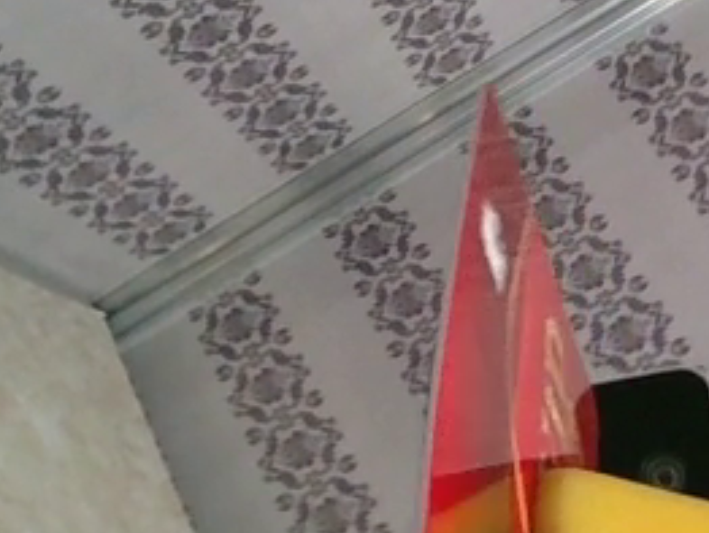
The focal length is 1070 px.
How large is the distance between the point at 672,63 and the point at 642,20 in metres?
0.046

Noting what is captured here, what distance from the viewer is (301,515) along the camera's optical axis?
0.839 m

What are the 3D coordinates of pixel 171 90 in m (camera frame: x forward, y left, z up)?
(0.744, 0.121, 0.120)

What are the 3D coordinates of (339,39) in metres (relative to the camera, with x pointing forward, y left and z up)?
(0.774, 0.009, 0.164)

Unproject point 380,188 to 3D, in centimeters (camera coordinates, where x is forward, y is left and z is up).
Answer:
(90.0, -2.3, 6.6)

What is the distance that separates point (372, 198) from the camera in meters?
0.902

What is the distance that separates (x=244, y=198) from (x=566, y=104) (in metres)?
0.276

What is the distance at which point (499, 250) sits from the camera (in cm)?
11.4

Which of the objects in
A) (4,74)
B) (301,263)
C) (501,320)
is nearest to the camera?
(501,320)

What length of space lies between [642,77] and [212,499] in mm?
484

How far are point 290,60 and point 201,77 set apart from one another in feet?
0.217

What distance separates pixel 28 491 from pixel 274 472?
0.883 ft

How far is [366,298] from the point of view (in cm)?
87.8

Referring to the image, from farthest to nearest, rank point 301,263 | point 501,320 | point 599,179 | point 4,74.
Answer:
1. point 301,263
2. point 599,179
3. point 4,74
4. point 501,320

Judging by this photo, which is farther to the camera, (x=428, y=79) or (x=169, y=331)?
(x=169, y=331)

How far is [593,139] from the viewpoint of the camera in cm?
85.2

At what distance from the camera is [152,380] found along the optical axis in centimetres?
91.4

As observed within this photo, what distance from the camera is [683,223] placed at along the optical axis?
31.78 inches

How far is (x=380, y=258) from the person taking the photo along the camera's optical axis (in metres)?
0.884

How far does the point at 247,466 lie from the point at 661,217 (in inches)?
14.95

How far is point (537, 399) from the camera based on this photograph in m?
0.116

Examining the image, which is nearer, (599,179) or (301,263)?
(599,179)

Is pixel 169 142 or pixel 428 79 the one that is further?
pixel 428 79
